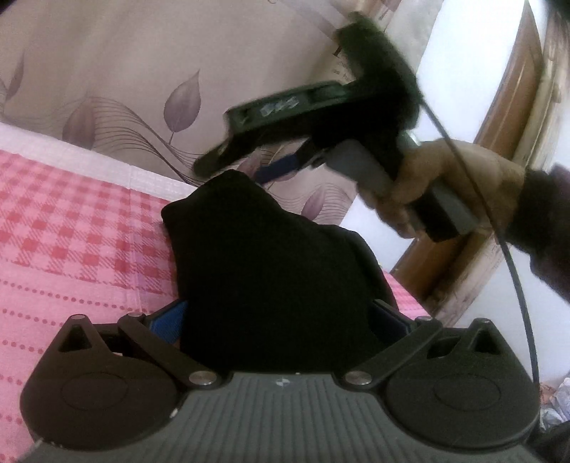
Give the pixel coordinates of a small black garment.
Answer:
(271, 271)

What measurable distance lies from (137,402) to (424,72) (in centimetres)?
67.8

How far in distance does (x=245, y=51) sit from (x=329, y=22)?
0.15 meters

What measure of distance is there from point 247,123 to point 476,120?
878 mm

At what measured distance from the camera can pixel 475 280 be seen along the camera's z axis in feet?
3.32

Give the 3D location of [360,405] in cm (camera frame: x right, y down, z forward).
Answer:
(1.6, 3.9, 4.8)

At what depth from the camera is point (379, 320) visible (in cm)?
11.7

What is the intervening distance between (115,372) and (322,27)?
479mm

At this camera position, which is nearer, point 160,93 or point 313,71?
point 160,93

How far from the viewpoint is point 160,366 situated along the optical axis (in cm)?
6.1

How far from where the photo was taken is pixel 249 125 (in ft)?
0.40

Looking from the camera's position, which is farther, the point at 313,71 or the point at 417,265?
the point at 417,265

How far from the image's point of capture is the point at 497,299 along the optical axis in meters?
1.06

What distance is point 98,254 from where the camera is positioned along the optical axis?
15.8cm

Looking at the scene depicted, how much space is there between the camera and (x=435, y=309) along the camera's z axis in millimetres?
1099

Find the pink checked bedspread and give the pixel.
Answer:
(78, 228)

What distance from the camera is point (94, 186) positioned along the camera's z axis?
0.22 m

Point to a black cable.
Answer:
(513, 271)

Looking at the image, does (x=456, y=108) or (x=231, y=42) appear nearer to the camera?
(x=231, y=42)

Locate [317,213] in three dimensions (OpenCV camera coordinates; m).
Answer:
(0.060, -0.036, 0.552)
